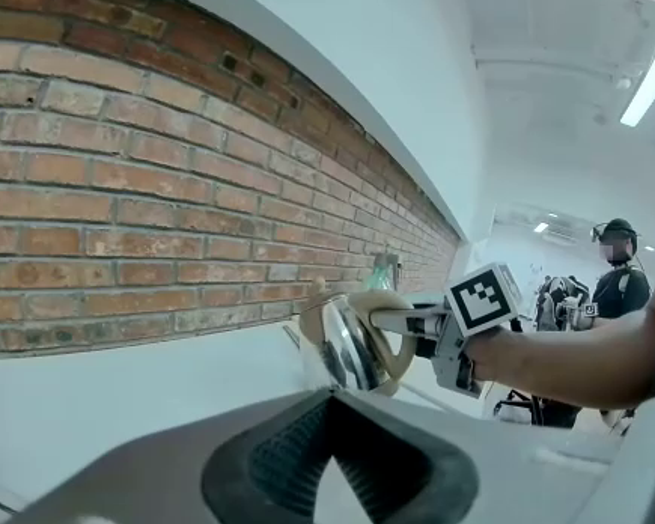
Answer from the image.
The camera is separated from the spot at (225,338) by 53 centimeters.
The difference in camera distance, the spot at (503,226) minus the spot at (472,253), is 182 centimeters.
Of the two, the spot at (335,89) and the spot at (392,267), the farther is the spot at (392,267).
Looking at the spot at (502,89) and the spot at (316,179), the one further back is the spot at (502,89).
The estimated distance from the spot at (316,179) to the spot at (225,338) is 52 centimeters.
